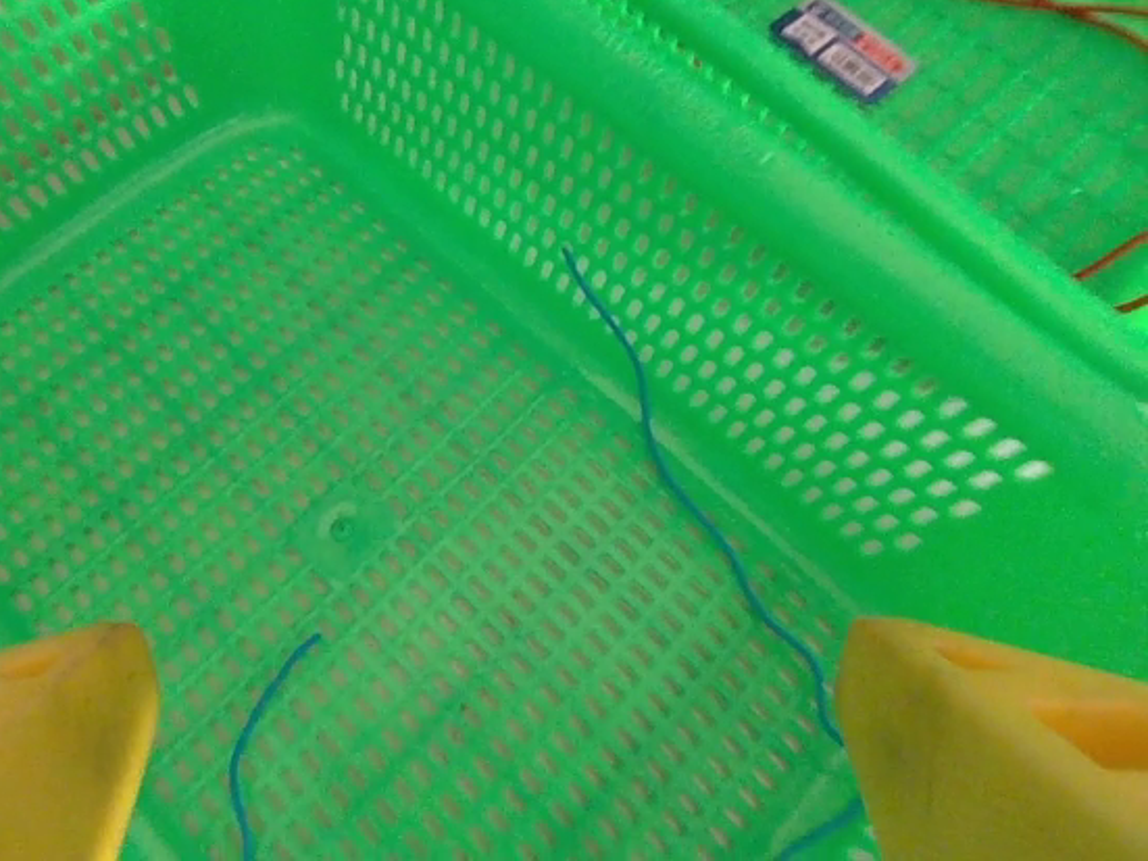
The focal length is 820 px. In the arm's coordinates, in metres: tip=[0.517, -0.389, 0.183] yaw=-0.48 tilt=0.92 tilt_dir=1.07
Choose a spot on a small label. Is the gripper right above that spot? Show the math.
Small label: at (821, 32)
Spot straight below the gripper: (480, 732)
Gap right in the picture ~ 0.142 m
Gap up in the picture ~ 0.262 m
Picture right, in the arm's axes = (cos(yaw), sin(yaw)) = (cos(-0.48), sin(-0.48)) = (0.887, -0.462)
Picture up, in the arm's axes = (-sin(yaw), cos(yaw)) = (0.462, 0.887)
Move = gap right * picture right + gap up * picture up = 0.142 * (0.887, -0.462) + 0.262 * (0.462, 0.887) = (0.247, 0.167) m
Goal = tip + move = (0.517, -0.389) + (0.247, 0.167) = (0.764, -0.222) m
Distance to move = sqrt(0.247**2 + 0.167**2) = 0.298 m
Lined up (within 0.02 m)? 0.298 >= 0.02, so no
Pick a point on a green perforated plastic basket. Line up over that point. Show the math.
Green perforated plastic basket: at (211, 167)
Spot straight below the gripper: (480, 732)
Gap right in the picture ~ -0.099 m
Gap up in the picture ~ 0.191 m
Picture right, in the arm's axes = (cos(yaw), sin(yaw)) = (cos(-0.48), sin(-0.48)) = (0.887, -0.462)
Picture up, in the arm's axes = (-sin(yaw), cos(yaw)) = (0.462, 0.887)
Move = gap right * picture right + gap up * picture up = -0.099 * (0.887, -0.462) + 0.191 * (0.462, 0.887) = (0.000, 0.215) m
Goal = tip + move = (0.517, -0.389) + (0.000, 0.215) = (0.517, -0.174) m
Distance to move = sqrt(0.000**2 + 0.215**2) = 0.215 m
Already lined up (within 0.02 m)? 0.215 >= 0.02, so no
